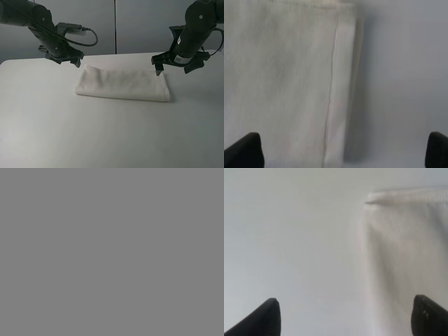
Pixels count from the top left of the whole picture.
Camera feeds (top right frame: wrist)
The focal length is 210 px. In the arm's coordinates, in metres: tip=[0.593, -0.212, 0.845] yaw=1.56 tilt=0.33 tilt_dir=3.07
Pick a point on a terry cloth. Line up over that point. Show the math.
Terry cloth: at (284, 80)
Where the gripper would land: (333, 107)
Gap right in the picture ≈ -0.049 m
Gap up in the picture ≈ 0.026 m
Picture right, in the arm's axes = (cos(yaw), sin(yaw)) = (cos(1.56), sin(1.56)) = (0.011, 1.000)
Picture up, in the arm's axes = (-sin(yaw), cos(yaw)) = (-1.000, 0.011)
Move = gap right × picture right + gap up × picture up = -0.049 × (0.011, 1.000) + 0.026 × (-1.000, 0.011) = (-0.027, -0.049) m
Goal = tip + move = (0.593, -0.212) + (-0.027, -0.049) = (0.566, -0.261) m
Length of the move = √((-0.027)² + (-0.049)²) = 0.056 m
Lined up before the move (within 0.02 m)? 0.056 ≥ 0.02, so no
